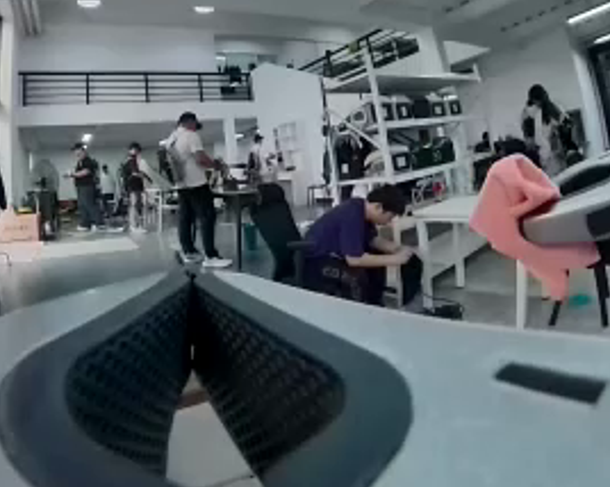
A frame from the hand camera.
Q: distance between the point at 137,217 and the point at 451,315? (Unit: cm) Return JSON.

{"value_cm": 465}

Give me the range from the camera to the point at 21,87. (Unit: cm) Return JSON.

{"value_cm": 348}

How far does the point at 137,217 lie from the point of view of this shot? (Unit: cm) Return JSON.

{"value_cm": 526}

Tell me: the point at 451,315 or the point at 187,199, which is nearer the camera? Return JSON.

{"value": "point at 451,315"}

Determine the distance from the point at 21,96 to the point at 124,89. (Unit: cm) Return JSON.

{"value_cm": 163}

